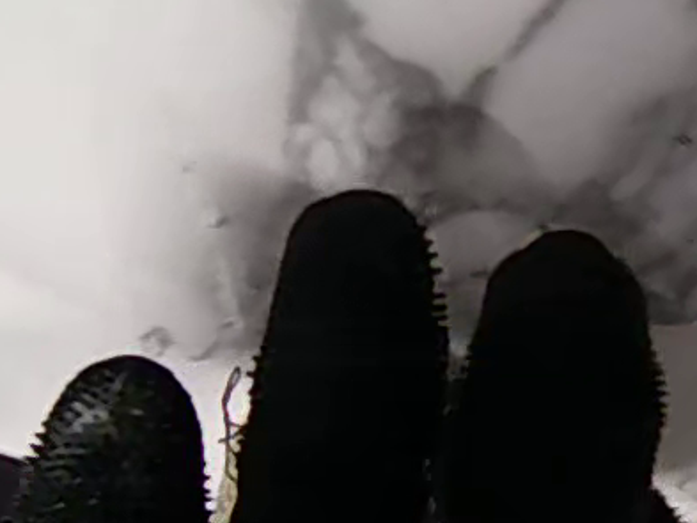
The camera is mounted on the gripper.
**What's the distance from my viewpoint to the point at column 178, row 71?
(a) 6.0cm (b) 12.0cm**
b

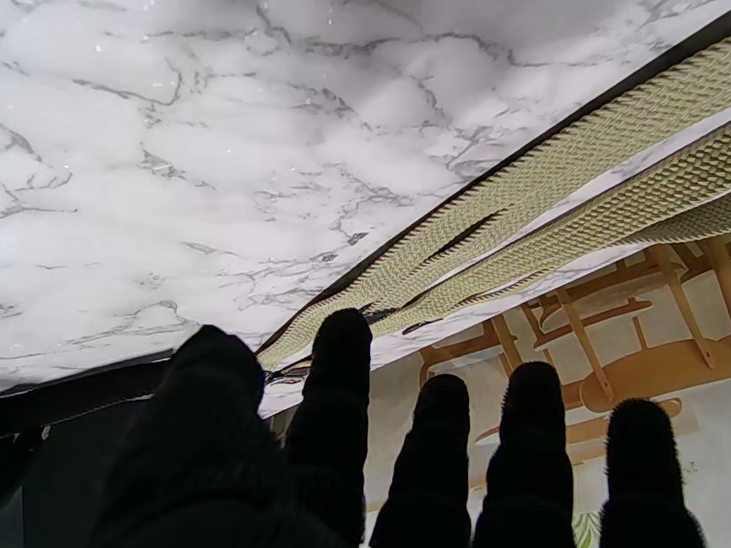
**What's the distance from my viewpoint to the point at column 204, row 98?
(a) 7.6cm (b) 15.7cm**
b

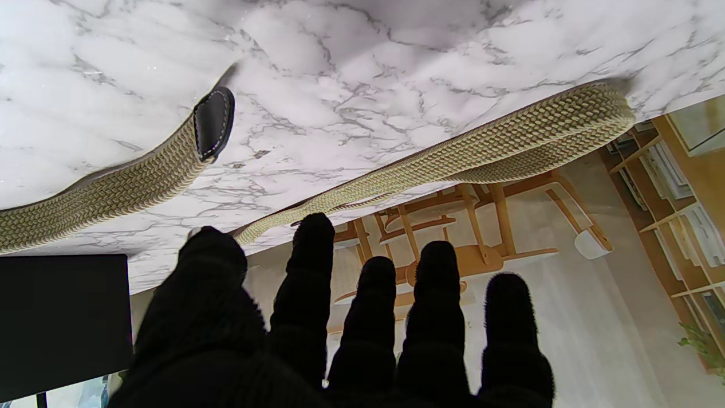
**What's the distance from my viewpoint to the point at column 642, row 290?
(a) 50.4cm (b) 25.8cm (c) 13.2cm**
a

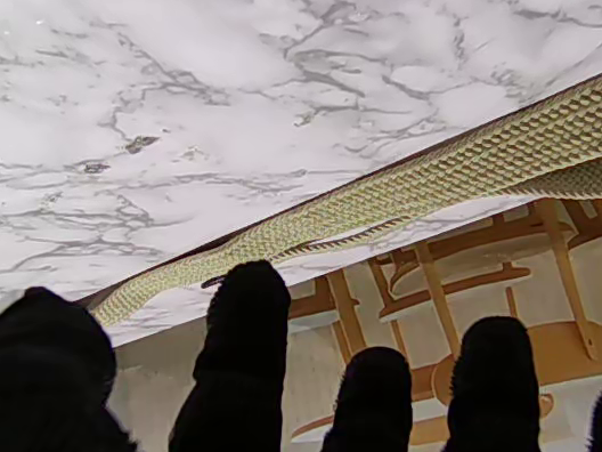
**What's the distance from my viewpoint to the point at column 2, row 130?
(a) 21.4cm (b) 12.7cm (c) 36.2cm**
a

